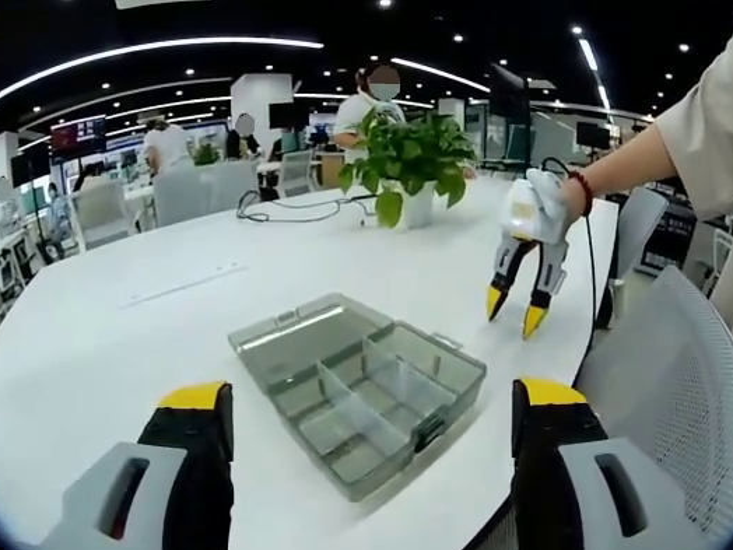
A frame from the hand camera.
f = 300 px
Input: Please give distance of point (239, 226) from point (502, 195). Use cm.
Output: about 111.9 centimetres
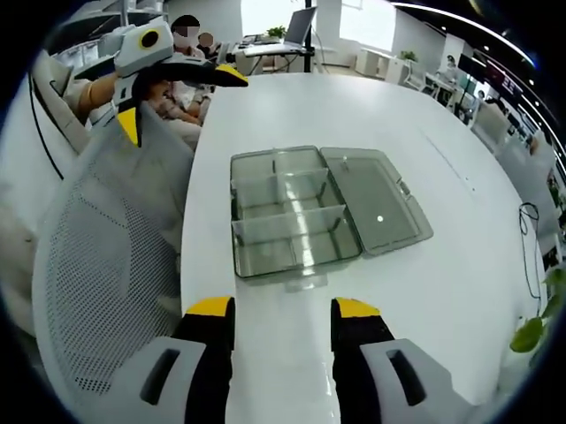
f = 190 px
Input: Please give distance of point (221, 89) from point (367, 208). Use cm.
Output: about 62.6 centimetres
